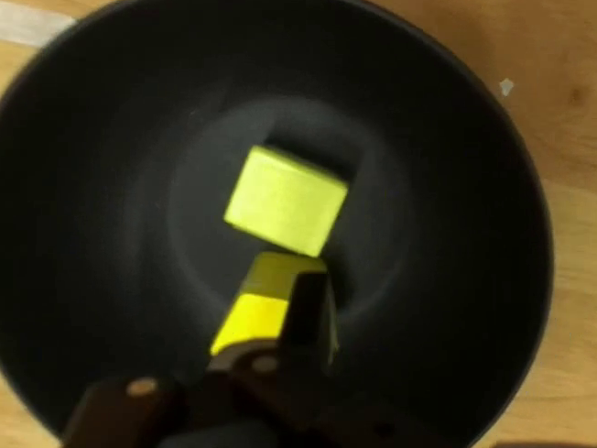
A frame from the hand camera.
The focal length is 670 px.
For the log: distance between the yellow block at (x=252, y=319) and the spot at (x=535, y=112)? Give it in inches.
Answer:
4.9 in
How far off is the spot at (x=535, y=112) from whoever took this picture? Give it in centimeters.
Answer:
23.7 cm
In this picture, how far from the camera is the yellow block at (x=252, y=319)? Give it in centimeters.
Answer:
22.7 cm
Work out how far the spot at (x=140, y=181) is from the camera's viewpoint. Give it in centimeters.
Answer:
25.2 cm
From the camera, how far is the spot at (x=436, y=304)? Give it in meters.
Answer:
0.246 m
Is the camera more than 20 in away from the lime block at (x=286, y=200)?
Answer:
No
